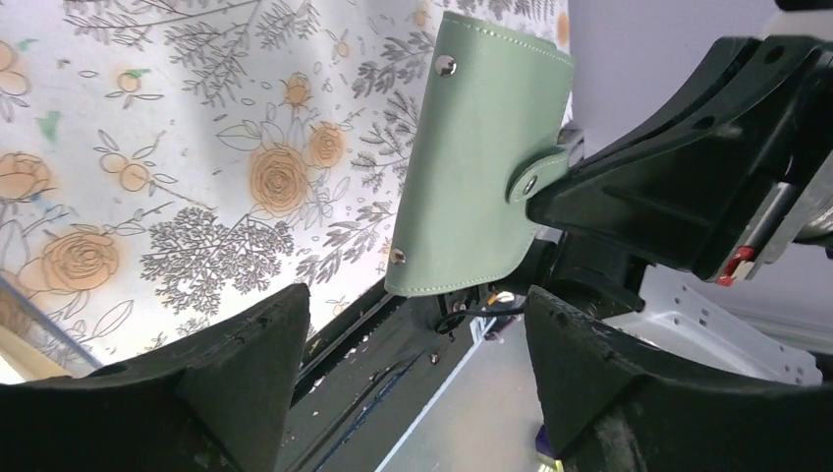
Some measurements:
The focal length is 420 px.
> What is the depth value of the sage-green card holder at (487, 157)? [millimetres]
161 millimetres
